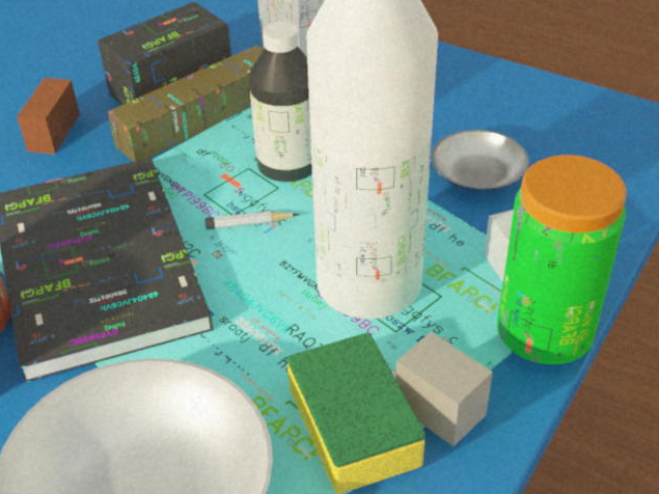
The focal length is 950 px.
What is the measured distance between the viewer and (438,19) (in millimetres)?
2301

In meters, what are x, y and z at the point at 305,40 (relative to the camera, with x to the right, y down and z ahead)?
(-0.024, -0.209, 0.969)

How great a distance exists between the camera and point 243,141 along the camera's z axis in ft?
3.114

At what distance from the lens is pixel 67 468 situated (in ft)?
2.160

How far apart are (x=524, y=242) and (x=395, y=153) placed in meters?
0.109

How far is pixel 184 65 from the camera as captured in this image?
0.983 metres

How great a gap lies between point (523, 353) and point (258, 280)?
0.228 meters

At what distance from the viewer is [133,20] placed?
3.724 ft

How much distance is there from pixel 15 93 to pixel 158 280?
0.370m

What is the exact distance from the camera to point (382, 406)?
658 mm

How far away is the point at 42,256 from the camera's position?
0.805 metres

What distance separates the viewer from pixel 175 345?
2.472 feet

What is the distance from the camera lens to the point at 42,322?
2.460ft

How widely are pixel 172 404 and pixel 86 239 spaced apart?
20.4cm

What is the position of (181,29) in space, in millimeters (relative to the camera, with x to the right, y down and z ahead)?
(-153, -224, 984)

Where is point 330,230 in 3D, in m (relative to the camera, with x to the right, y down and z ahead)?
(0.001, -0.012, 0.723)

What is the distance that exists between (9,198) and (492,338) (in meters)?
0.449
